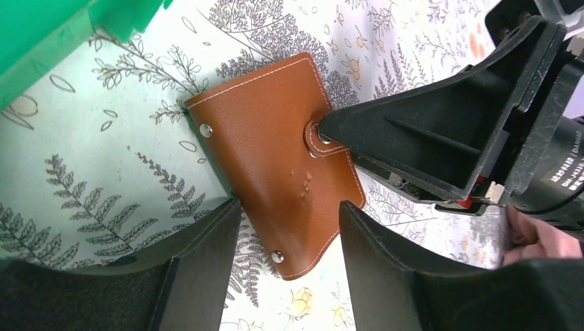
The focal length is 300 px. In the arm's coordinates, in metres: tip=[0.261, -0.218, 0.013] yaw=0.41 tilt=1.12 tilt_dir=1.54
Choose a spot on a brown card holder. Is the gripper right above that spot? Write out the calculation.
Brown card holder: pixel (290, 175)
Where the gripper would land: (284, 205)
Error right in the image ≈ 0.005 m
Error up in the image ≈ 0.015 m
Image right, in the arm's axes = (cos(yaw), sin(yaw)) = (cos(0.41), sin(0.41)) = (0.917, 0.399)
Image up, in the arm's axes = (-sin(yaw), cos(yaw)) = (-0.399, 0.917)
Move = error right × image right + error up × image up = 0.005 × (0.917, 0.399) + 0.015 × (-0.399, 0.917) = (-0.001, 0.016) m
Target = tip + move = (0.261, -0.218) + (-0.001, 0.016) = (0.260, -0.202) m
Length of the move = √((-0.001)² + 0.016²) = 0.016 m
Lined up (within 0.02 m)? 0.016 < 0.02, so yes
